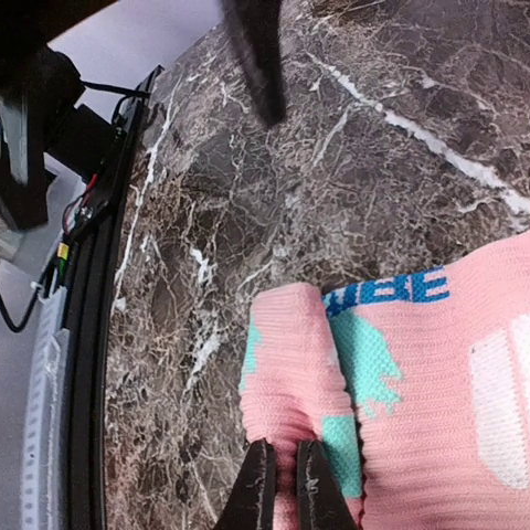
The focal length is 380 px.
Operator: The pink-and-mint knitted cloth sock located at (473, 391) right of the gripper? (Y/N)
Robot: Y
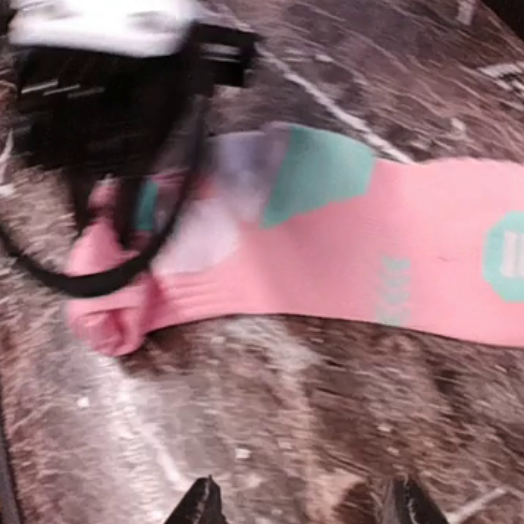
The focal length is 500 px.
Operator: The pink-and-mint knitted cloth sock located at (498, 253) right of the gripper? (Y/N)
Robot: Y
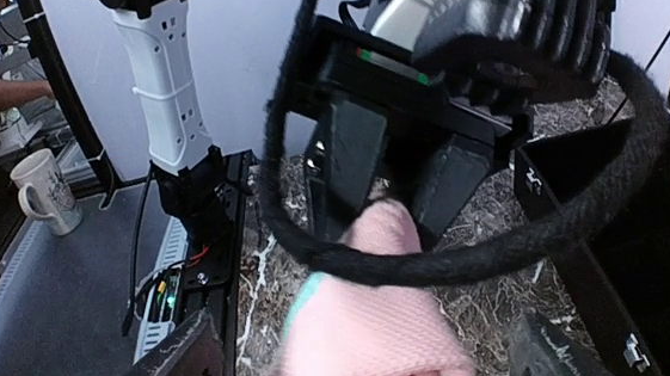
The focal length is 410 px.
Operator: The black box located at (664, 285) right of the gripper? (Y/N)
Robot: Y
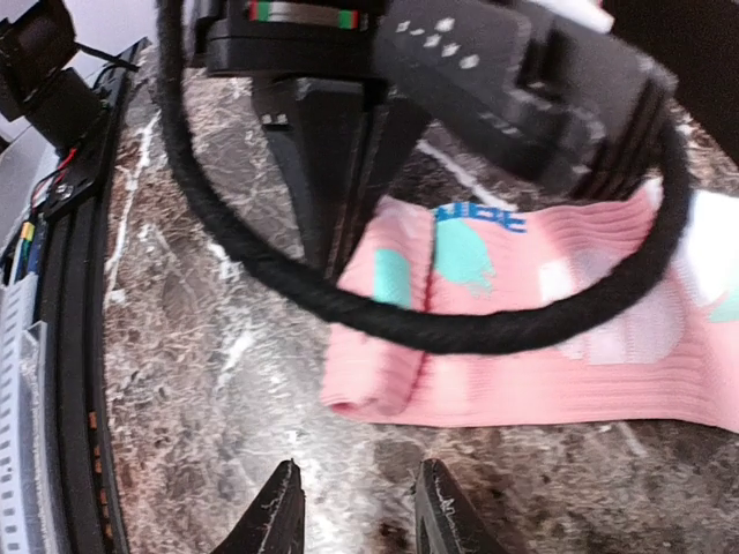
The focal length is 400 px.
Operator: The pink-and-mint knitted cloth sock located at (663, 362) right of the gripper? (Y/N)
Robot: Y
